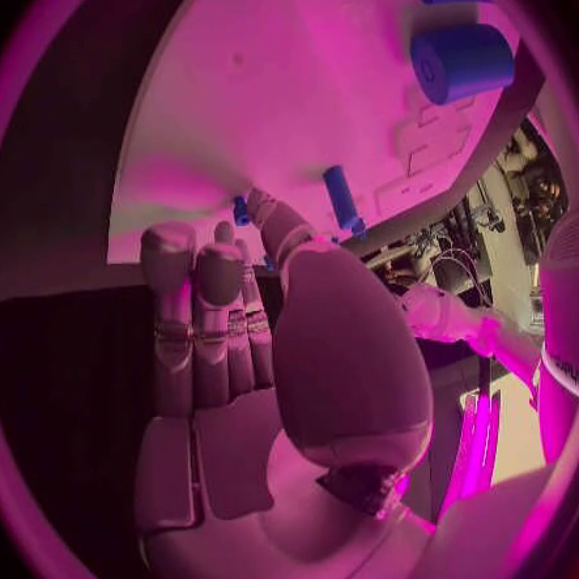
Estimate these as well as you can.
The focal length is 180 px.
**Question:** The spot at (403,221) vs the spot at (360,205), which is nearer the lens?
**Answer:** spot at (360,205)

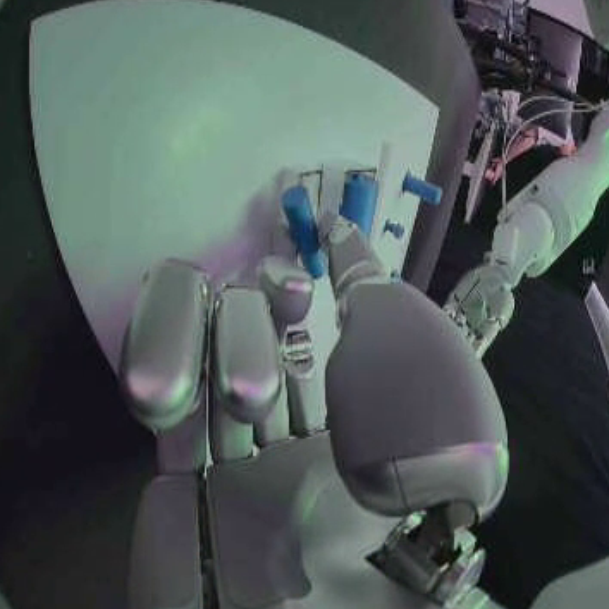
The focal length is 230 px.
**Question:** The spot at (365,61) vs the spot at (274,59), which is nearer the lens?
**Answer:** spot at (274,59)

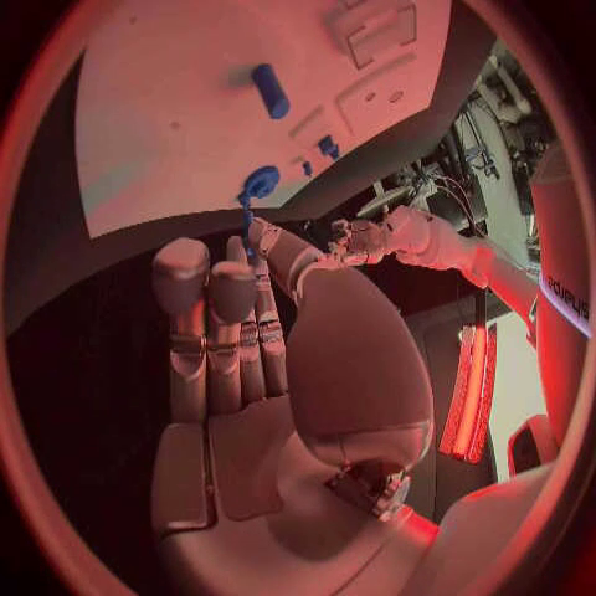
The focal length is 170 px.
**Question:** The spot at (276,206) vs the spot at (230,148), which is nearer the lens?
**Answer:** spot at (230,148)

